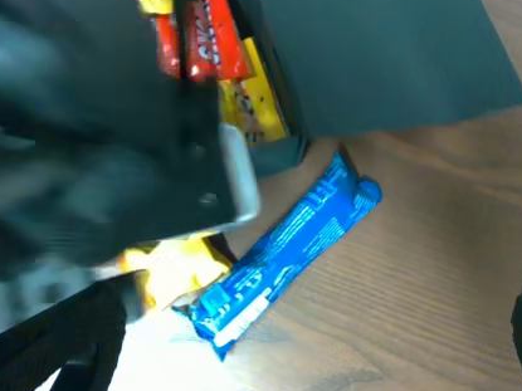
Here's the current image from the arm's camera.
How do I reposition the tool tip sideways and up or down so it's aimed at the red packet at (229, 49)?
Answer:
0.070 m to the left and 0.019 m up
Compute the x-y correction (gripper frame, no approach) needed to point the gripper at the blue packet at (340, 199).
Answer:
0.020 m to the right and 0.086 m down
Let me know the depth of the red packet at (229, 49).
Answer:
0.334 m
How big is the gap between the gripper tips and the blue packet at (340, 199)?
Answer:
0.226 m
